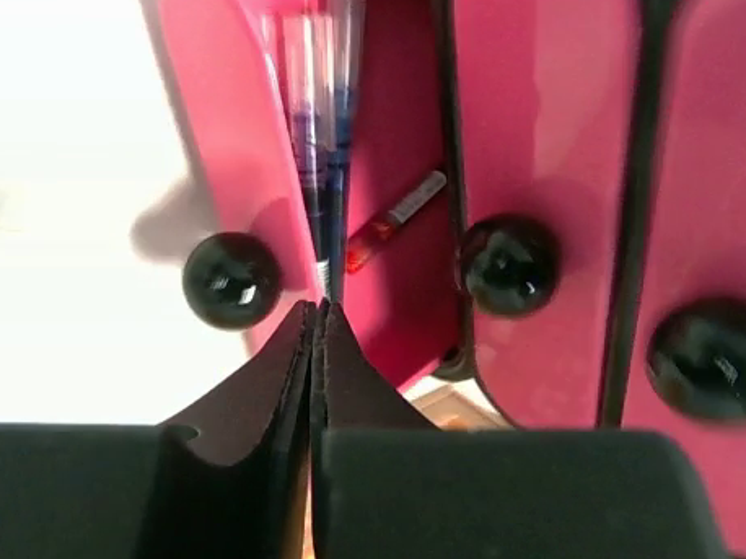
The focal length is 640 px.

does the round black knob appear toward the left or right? left
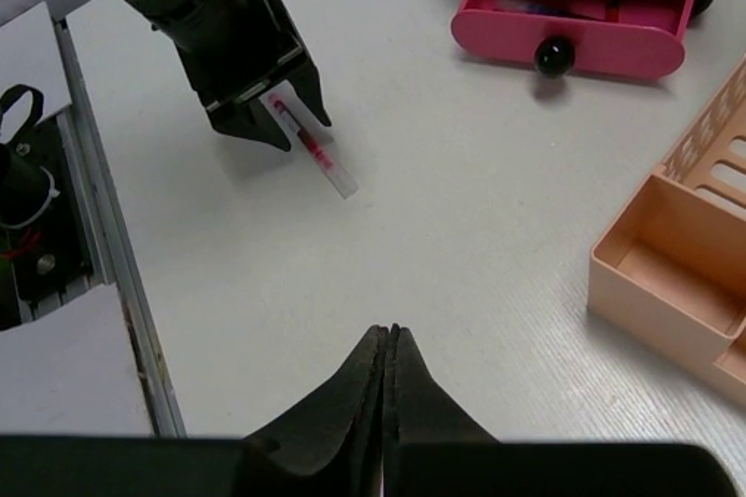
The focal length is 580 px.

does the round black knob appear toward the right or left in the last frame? right
